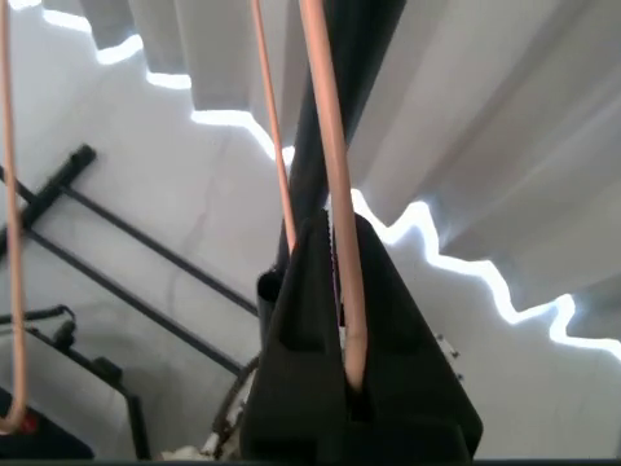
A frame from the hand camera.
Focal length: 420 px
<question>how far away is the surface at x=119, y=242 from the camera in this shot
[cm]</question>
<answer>110.1</answer>
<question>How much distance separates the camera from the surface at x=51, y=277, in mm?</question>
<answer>1048</answer>
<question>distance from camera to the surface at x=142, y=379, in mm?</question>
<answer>1008</answer>
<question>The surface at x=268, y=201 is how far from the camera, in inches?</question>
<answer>46.6</answer>
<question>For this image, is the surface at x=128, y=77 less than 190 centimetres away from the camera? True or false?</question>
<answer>true</answer>
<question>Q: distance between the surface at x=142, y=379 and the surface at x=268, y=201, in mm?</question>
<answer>562</answer>
